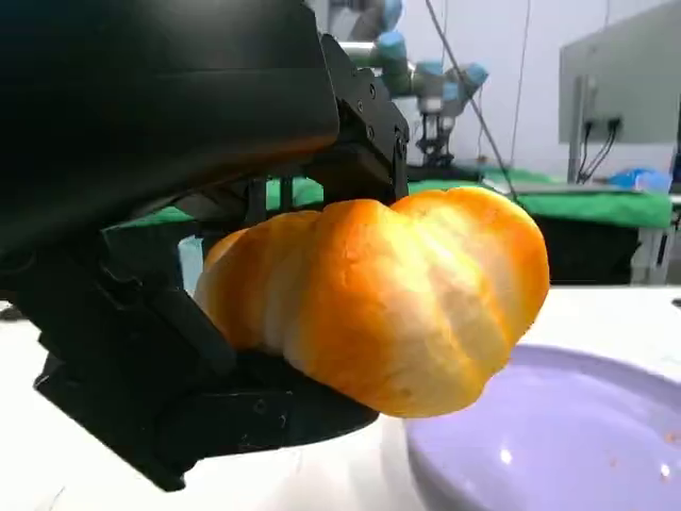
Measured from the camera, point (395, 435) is 10.5 inches away.
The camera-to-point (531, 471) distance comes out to 9.1 inches.
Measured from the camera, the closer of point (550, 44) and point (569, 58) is point (569, 58).
